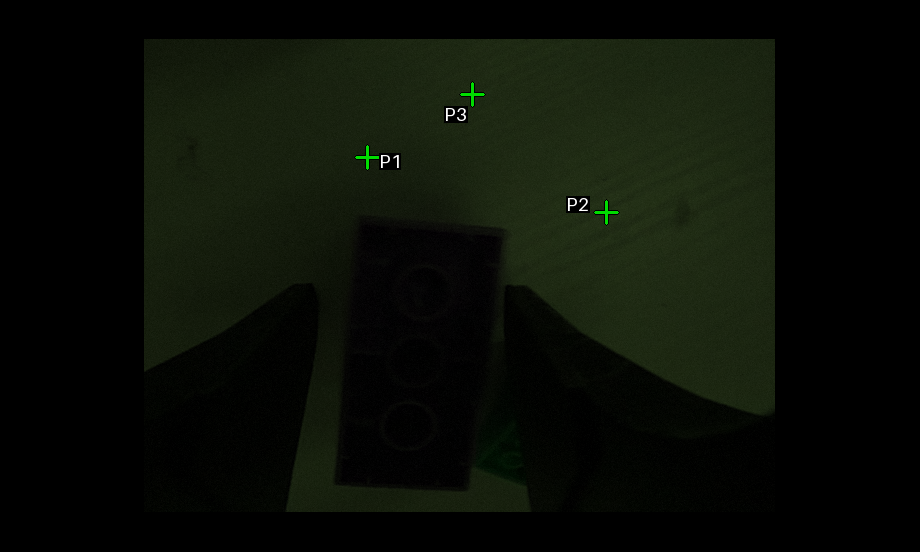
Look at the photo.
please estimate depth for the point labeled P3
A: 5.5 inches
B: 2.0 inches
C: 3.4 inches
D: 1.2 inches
A: 5.5 inches
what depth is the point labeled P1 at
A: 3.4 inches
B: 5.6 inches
B: 5.6 inches
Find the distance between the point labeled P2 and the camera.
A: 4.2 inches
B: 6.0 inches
B: 6.0 inches
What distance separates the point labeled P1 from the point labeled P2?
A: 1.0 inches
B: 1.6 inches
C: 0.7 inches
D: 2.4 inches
D: 2.4 inches
